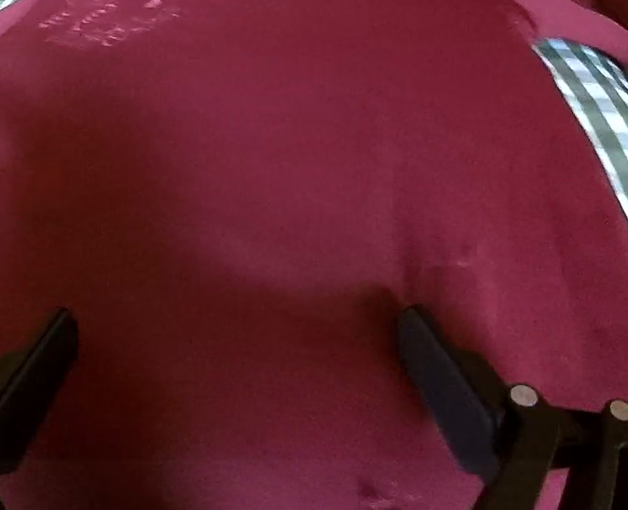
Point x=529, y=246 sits 129 millimeters from the camera.
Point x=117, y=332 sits 107 millimeters from the camera.
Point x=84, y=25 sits 192 millimeters from the camera.
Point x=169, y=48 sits 174 millimeters from the camera.
